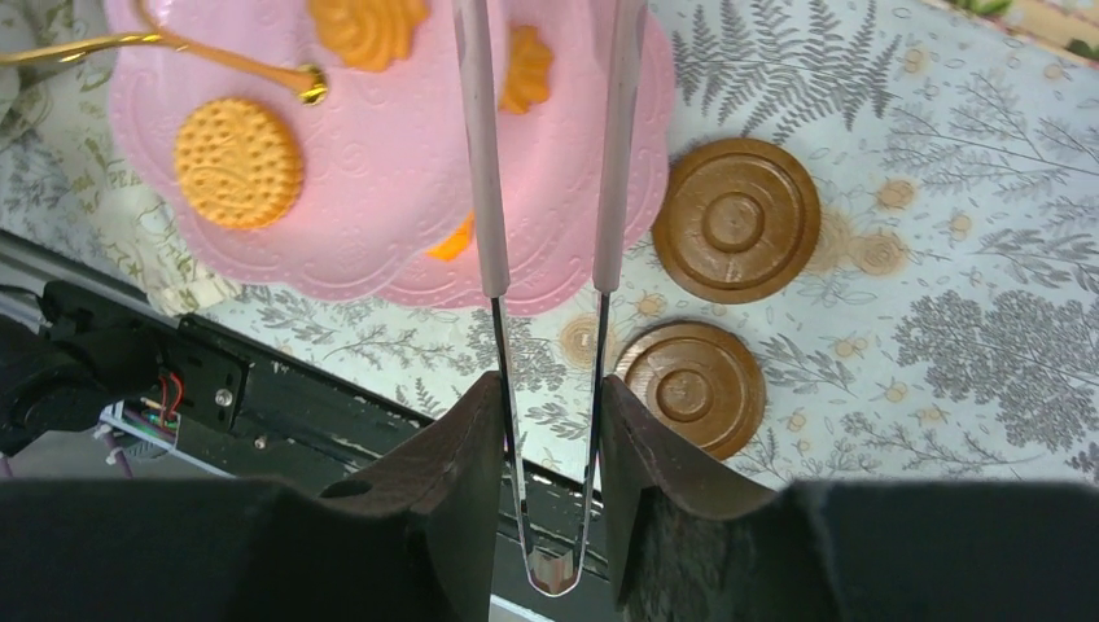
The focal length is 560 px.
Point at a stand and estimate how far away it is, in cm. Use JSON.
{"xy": [376, 195], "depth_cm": 20.6}
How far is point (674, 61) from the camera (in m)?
0.368
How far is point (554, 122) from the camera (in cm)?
27.7
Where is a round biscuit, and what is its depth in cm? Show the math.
Location: (239, 162)
Opposite edges: (239, 97), (239, 228)
Apparent size = 228 - 97 = 131 px
Physical size ≈ 4.7 cm
Depth = focal length · physical size / apparent size = 560 · 4.7 / 131 = 20.1 cm
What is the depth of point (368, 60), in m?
0.190
